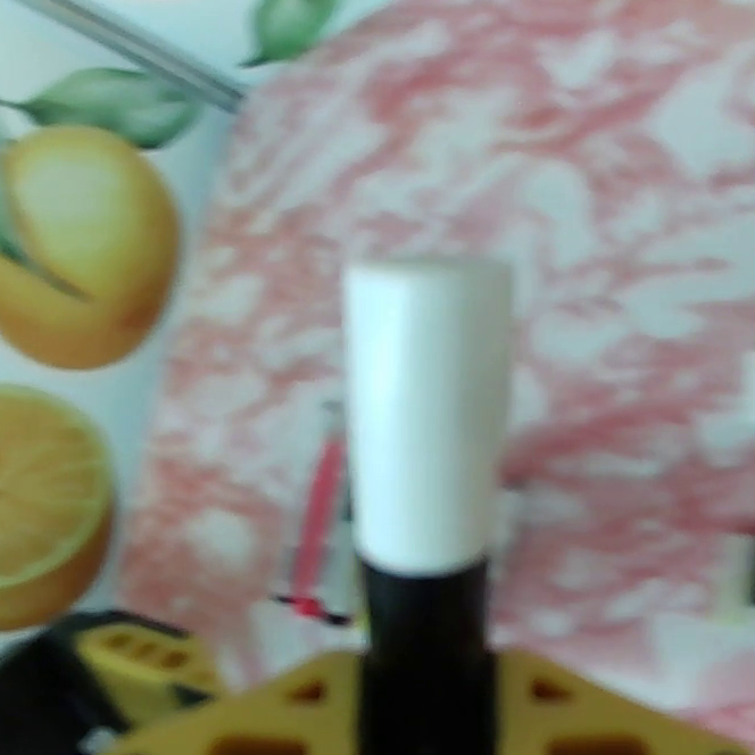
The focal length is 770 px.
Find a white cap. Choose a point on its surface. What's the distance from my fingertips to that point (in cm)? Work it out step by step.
Where the fingertips would meet: pixel (450, 695), depth ~ 9.0 cm
White cap: pixel (429, 325), depth ~ 7.1 cm
Ahead = object depth - fingertip depth = 7.1 - 9.0 = -1.9 cm
Right of the fingertips ~ -0.3 cm
Down from the fingertips ~ -4.8 cm
Total distance = sqrt(ahead**2 + right**2 + down**2) = sqrt((-1.9)**2 + (-0.3)**2 + (-4.8)**2) = 5.2 cm
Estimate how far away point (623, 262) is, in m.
0.369
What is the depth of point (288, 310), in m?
0.593
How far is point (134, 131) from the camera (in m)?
0.834
